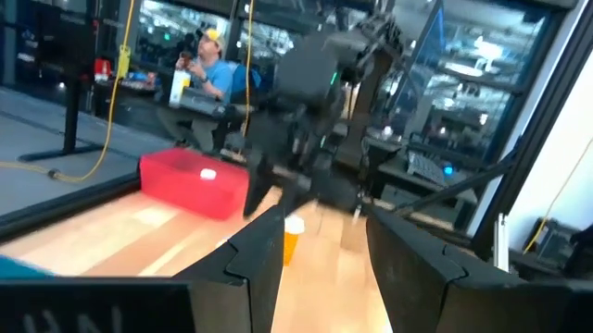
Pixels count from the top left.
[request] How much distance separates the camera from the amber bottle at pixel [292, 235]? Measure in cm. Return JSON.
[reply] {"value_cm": 43.6}
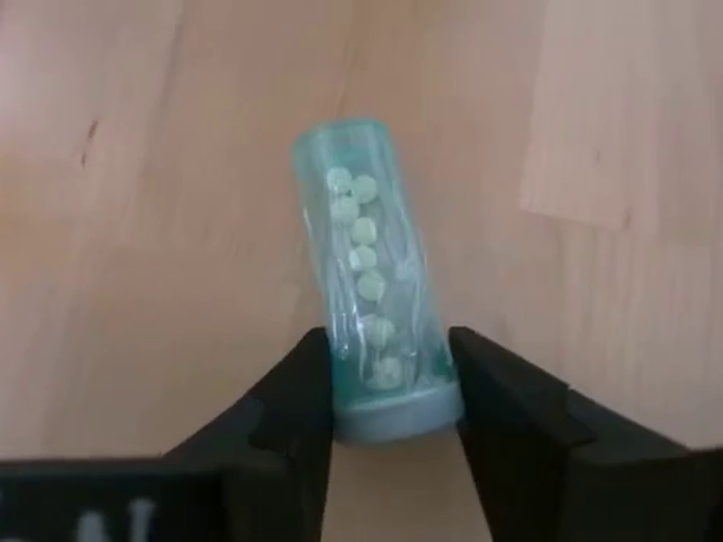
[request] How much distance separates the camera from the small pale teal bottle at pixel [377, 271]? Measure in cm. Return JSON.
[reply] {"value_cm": 9.4}
